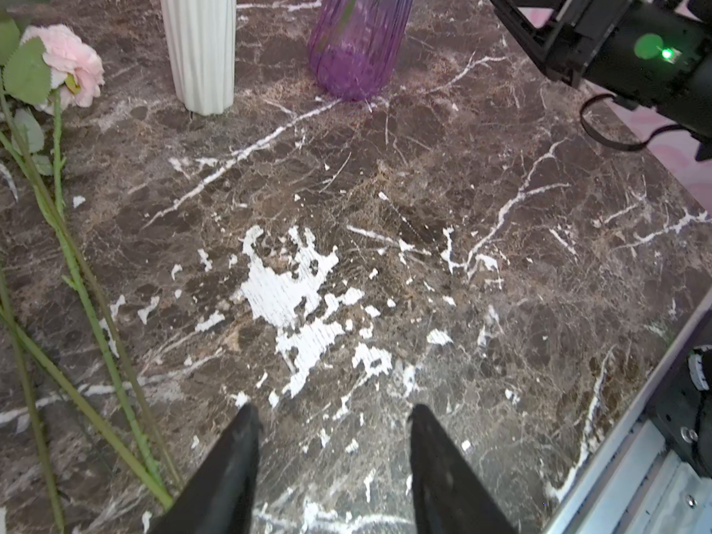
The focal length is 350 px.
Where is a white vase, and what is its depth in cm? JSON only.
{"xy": [196, 13], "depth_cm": 27.5}
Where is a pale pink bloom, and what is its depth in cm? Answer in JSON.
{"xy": [70, 64], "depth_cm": 30.8}
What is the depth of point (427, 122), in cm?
45.6
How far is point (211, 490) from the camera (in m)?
0.065
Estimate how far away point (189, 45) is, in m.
0.298
